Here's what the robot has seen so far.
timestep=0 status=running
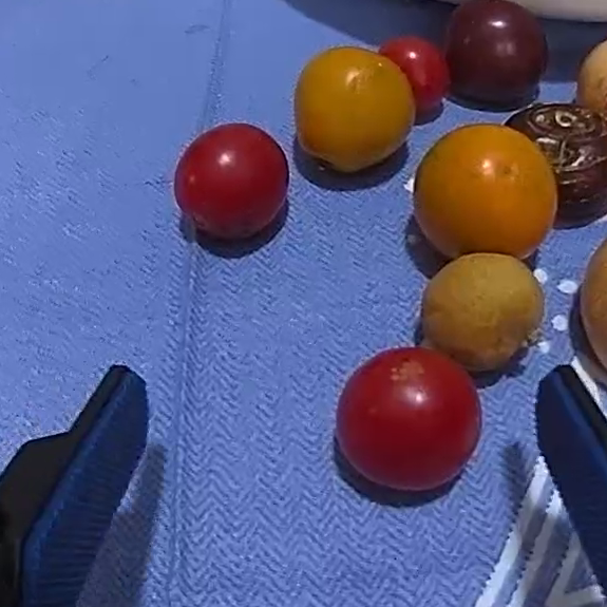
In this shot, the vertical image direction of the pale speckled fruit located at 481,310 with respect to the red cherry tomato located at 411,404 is up.
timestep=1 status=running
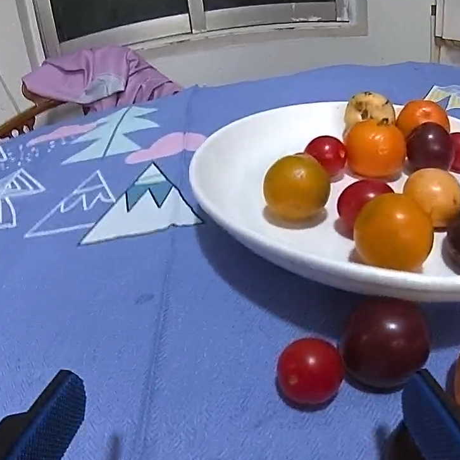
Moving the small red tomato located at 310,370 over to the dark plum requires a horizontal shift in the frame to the right.
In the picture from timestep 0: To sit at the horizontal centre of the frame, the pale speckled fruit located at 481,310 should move left.
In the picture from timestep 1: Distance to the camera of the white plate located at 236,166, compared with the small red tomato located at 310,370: farther.
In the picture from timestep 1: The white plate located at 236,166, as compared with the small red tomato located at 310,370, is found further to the left in the image.
